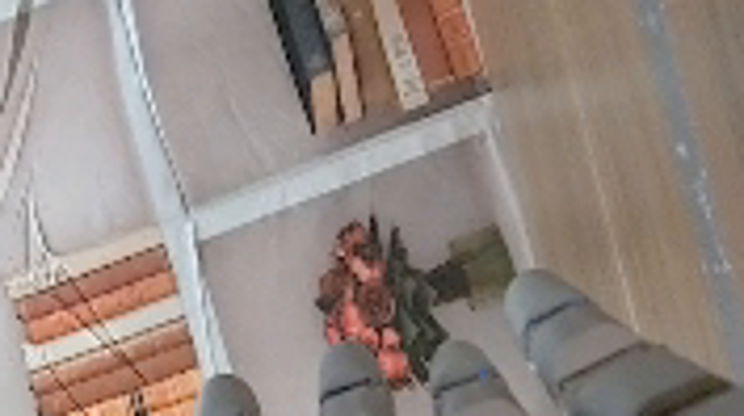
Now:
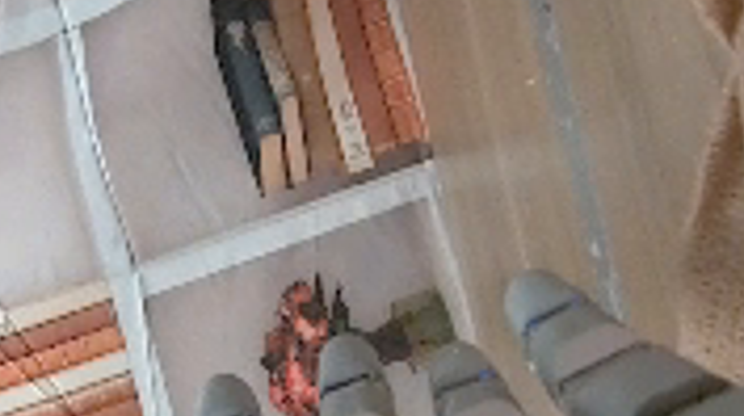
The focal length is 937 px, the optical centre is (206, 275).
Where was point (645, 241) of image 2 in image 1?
[741, 129]
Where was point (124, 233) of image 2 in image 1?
[175, 177]
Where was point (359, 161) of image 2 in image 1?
[413, 98]
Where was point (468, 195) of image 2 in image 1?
[531, 127]
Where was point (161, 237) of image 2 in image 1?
[213, 180]
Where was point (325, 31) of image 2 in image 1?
out of view
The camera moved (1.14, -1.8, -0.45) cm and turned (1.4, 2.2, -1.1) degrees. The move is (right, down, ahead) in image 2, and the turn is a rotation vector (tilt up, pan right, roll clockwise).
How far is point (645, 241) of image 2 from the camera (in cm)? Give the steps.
Same point in image 1: (741, 129)
Lens distortion: small, but non-square pixels can throw off triangulation
Depth: about 25.2 cm
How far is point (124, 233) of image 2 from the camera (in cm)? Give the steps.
Same point in image 1: (175, 177)
Lens distortion: small, but non-square pixels can throw off triangulation
Depth: about 57.9 cm
